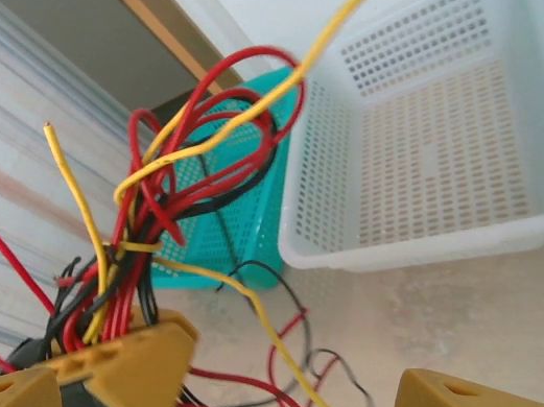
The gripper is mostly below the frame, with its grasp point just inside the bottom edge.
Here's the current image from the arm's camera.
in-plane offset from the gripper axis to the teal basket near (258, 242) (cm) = right by 3.5, down by 14.5
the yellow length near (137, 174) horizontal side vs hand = left
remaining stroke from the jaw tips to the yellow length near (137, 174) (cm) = 7.0
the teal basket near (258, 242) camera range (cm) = 47.8
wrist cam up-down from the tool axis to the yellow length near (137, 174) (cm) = up by 2.8
